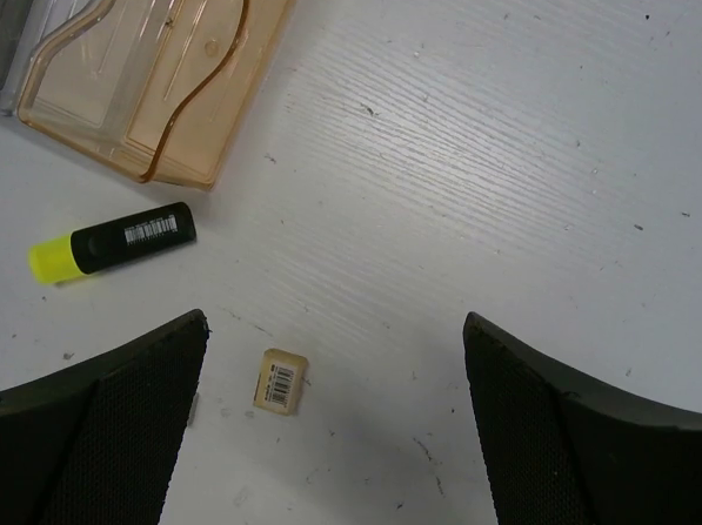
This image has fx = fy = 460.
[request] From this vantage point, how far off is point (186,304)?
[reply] Approx. 27.7 centimeters
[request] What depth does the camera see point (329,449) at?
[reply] Approx. 26.2 centimeters
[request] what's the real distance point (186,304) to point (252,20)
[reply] Approx. 17.1 centimeters
